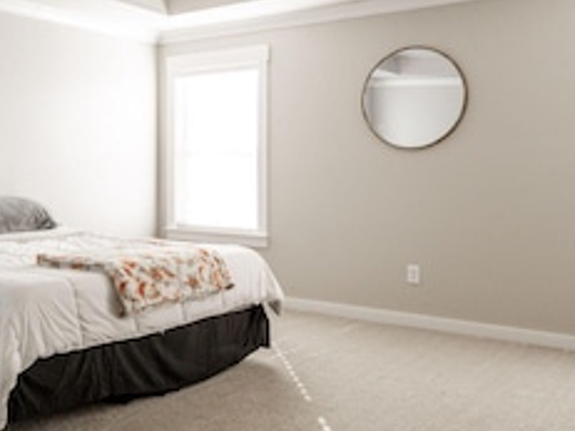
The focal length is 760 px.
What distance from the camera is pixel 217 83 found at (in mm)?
6518

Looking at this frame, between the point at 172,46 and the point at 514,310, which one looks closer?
the point at 514,310

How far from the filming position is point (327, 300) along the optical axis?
5997 mm

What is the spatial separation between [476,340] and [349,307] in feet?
3.04

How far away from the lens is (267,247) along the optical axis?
625 cm

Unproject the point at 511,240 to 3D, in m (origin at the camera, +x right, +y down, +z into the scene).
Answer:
(1.38, 0.14, 5.36)

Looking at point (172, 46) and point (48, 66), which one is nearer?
point (48, 66)

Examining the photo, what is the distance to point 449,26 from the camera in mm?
5470

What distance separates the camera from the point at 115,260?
3.59 meters

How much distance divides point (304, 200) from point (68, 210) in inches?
73.2

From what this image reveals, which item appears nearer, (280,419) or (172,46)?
(280,419)

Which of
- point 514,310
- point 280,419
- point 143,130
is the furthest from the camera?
point 143,130

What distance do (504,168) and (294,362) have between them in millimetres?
1948

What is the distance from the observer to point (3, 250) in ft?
13.3

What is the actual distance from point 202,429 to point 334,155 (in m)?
3.02

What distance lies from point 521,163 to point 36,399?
3.52m

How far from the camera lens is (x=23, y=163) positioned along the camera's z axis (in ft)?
17.8

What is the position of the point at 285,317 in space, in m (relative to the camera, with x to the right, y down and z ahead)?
(-0.06, 0.75, 5.80)

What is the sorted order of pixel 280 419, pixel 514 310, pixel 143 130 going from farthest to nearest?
1. pixel 143 130
2. pixel 514 310
3. pixel 280 419

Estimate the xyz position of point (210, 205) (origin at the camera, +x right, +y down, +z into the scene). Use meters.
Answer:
(-0.70, -0.09, 6.63)

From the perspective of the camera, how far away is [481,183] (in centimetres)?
543

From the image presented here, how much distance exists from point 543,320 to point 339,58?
225 centimetres

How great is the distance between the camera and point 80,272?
3.39 metres
